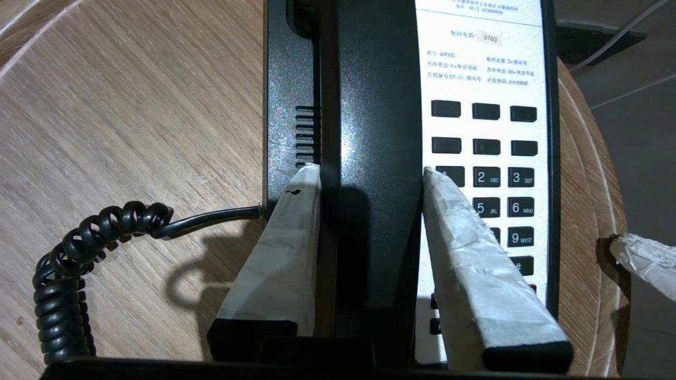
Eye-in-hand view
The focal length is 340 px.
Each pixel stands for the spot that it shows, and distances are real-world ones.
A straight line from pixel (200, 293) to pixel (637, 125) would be 93.2 cm long.
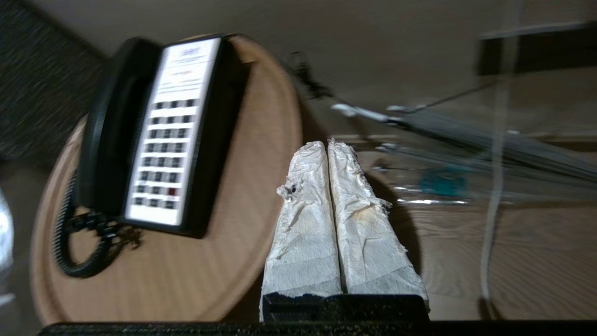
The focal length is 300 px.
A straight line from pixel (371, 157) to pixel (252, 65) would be 61.2 cm long.
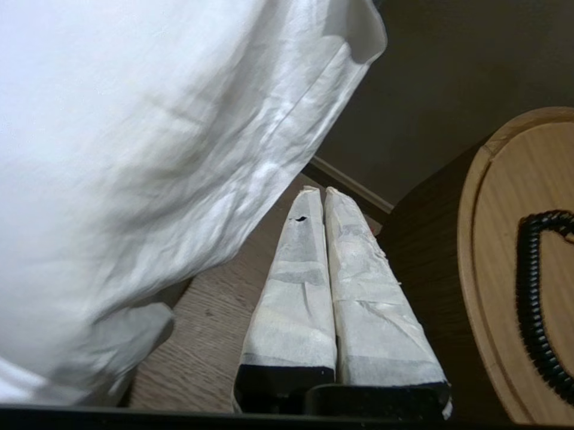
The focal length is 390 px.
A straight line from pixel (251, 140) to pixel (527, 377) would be 27.7 cm long.
